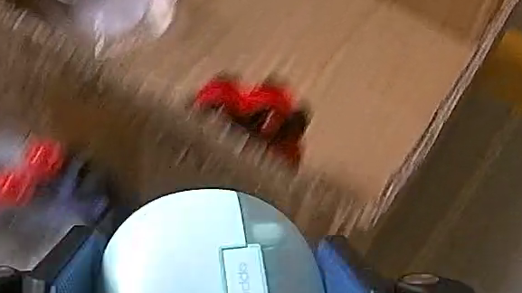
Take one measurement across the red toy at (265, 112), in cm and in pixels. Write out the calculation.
Physical size ≈ 4.7 cm
Endpoints: (213, 78), (304, 137)
Size in the image = √((304 - 213)² + (137 - 78)²) = 108 px
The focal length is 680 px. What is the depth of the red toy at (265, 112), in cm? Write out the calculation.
Depth = focal length · physical size / size in the image = 680 · 4.7 / 108 = 29.6 cm
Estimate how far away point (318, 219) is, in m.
0.234
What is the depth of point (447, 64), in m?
0.408
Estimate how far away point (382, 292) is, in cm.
10.2
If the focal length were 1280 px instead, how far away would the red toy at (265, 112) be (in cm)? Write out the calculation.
Depth = focal length · physical size / size in the image = 1280 · 4.7 / 108 = 55.7 cm
